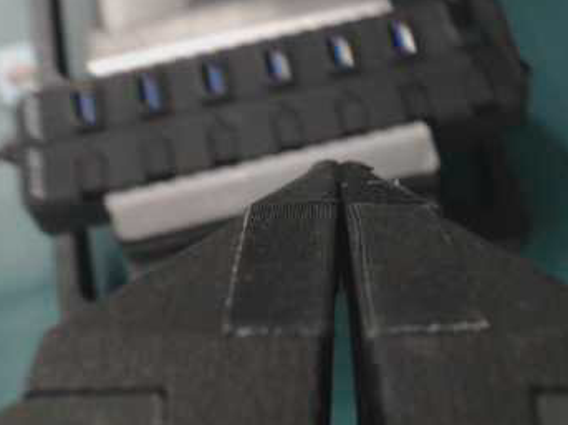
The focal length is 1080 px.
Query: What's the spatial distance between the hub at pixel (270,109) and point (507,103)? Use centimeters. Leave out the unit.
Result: 7.4
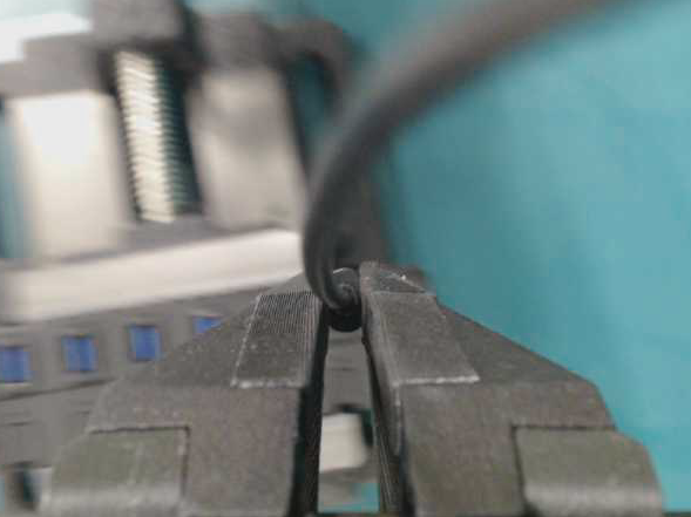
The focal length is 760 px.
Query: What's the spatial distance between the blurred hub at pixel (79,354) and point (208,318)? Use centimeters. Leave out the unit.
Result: 4.2
